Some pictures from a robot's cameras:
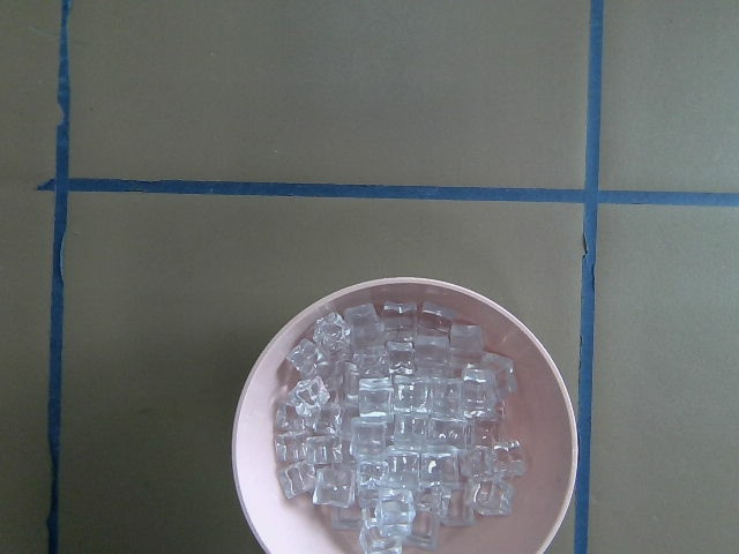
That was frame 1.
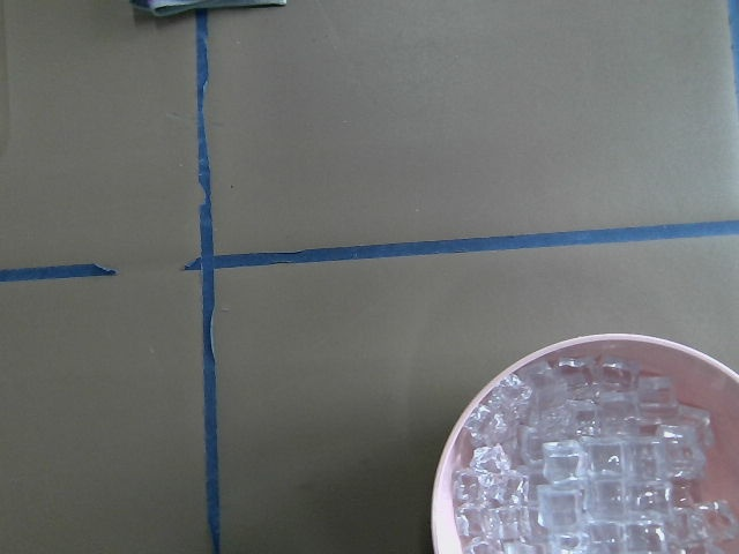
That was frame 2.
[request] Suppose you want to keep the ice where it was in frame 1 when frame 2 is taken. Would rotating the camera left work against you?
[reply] yes
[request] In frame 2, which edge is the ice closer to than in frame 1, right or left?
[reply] right
